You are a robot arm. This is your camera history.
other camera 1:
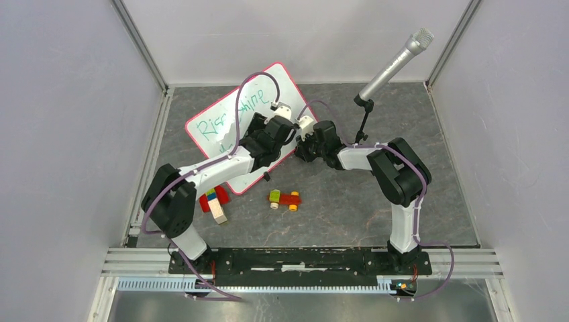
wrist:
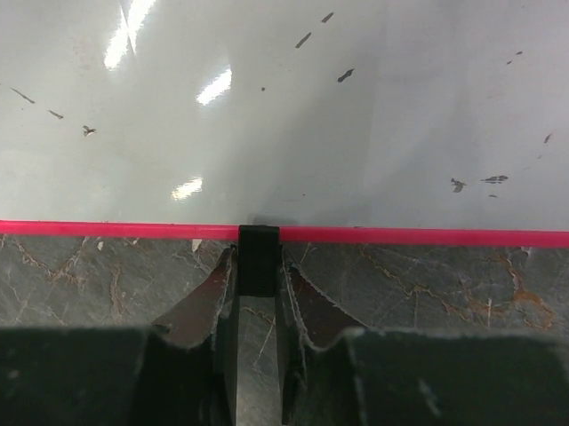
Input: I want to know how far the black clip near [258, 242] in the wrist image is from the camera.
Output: 4.9 inches
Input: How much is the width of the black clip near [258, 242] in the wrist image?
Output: 0.5 inches
